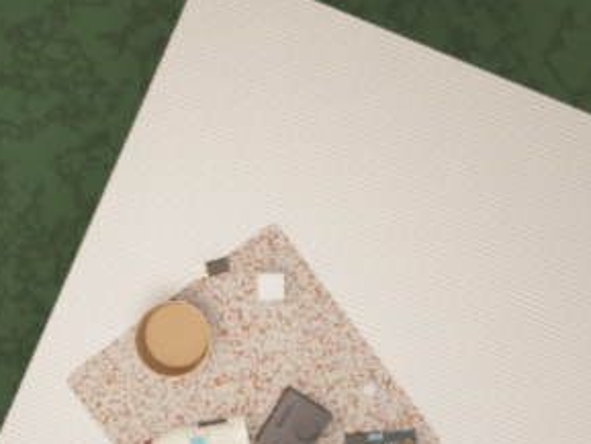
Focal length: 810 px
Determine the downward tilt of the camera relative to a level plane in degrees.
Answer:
85
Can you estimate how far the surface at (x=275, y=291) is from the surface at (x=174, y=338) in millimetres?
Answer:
159
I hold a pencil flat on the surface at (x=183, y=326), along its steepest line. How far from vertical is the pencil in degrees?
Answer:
90
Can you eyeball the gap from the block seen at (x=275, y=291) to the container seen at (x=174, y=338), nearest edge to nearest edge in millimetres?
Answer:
76
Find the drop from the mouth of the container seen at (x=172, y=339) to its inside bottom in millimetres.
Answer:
74
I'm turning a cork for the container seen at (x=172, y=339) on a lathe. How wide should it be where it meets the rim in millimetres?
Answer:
99
